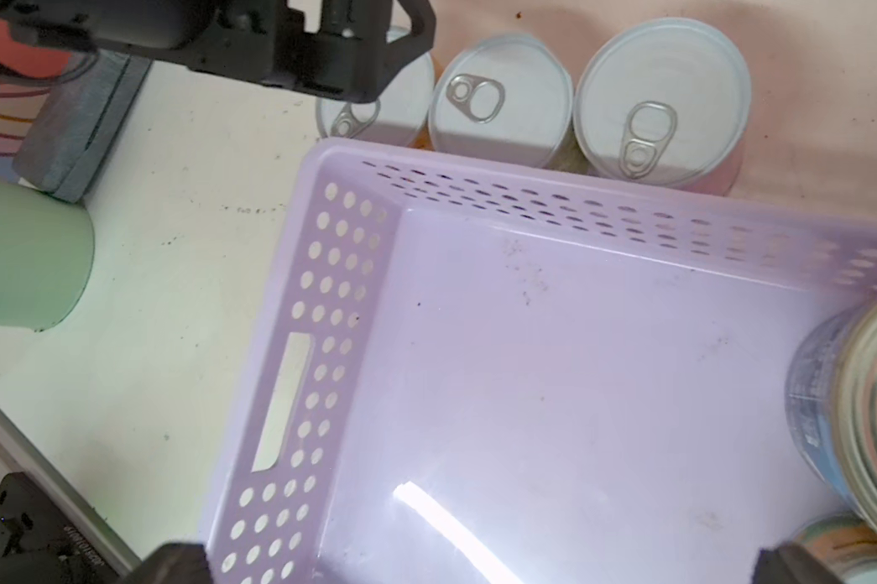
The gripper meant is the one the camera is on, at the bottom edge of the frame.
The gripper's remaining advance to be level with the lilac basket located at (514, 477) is 0.159m.
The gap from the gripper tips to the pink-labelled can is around 0.214m.
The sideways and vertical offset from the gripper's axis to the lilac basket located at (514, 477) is 0.010m right and 0.146m down.
